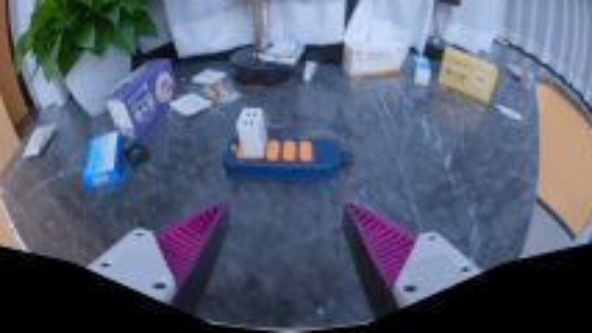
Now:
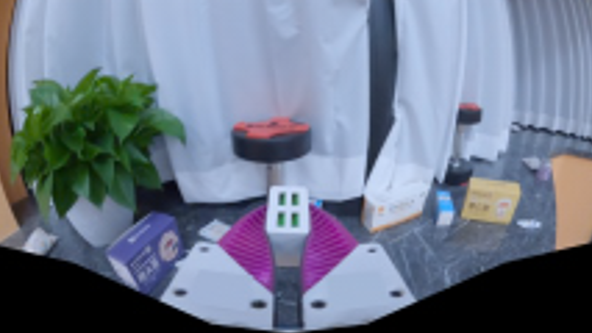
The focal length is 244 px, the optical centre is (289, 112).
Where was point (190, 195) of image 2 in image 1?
[184, 49]
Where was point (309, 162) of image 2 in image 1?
[293, 9]
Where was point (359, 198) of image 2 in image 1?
[340, 45]
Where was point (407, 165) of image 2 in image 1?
[384, 21]
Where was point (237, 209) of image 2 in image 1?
[227, 59]
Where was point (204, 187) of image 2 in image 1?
[197, 38]
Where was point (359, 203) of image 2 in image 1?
[340, 51]
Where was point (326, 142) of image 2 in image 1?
out of view
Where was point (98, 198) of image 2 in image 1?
[101, 49]
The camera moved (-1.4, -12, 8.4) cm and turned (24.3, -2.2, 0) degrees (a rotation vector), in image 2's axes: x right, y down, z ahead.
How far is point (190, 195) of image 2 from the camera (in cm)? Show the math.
In image 1: (184, 49)
Lens distortion: too large to triangulate
Depth by eye ≈ 57.4 cm
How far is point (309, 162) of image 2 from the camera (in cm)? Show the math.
In image 1: (293, 9)
Lens distortion: too large to triangulate
Depth by eye ≈ 57.5 cm
